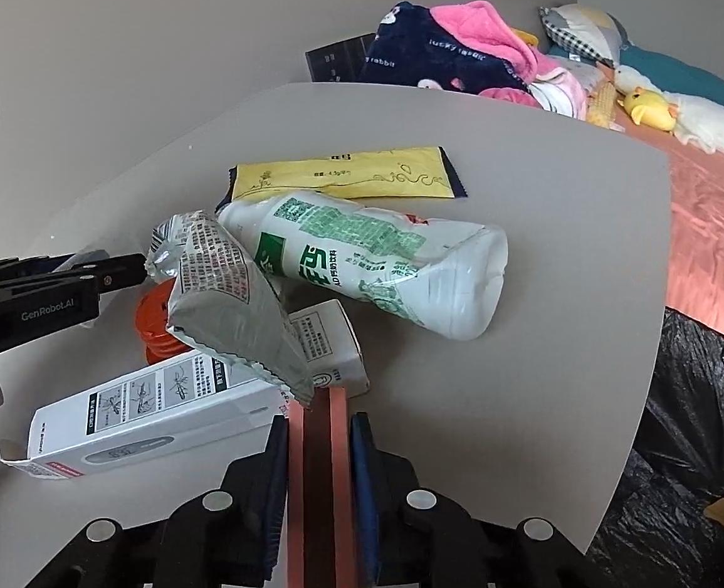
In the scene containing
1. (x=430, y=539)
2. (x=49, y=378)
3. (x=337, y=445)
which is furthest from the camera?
(x=49, y=378)

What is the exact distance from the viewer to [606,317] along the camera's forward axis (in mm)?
147

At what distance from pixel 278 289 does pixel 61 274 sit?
0.11m

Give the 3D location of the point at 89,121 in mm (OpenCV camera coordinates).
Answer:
(-287, -200, 313)

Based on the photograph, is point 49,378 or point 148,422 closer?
point 148,422

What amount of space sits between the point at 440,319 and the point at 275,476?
0.233 feet

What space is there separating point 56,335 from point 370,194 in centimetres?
22.0

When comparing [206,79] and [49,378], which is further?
[206,79]

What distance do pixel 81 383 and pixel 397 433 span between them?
164 millimetres

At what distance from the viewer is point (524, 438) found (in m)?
0.12

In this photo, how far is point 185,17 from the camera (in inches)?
13.49

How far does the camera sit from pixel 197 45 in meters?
0.37

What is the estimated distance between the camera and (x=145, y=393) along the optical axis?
0.12 metres

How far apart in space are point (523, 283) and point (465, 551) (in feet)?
0.43

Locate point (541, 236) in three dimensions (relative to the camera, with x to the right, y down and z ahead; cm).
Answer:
(9.6, -3.2, 18.8)

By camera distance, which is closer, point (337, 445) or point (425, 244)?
point (337, 445)

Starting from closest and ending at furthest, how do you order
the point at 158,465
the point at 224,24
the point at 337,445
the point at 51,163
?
1. the point at 337,445
2. the point at 158,465
3. the point at 51,163
4. the point at 224,24

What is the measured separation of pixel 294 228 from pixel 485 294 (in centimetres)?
7.5

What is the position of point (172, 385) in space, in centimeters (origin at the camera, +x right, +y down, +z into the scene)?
(-6.6, 3.1, 11.9)

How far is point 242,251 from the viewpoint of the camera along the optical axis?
118mm

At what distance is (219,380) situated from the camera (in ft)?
0.39

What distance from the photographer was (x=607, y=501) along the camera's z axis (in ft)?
0.31

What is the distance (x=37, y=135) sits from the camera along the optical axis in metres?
0.27
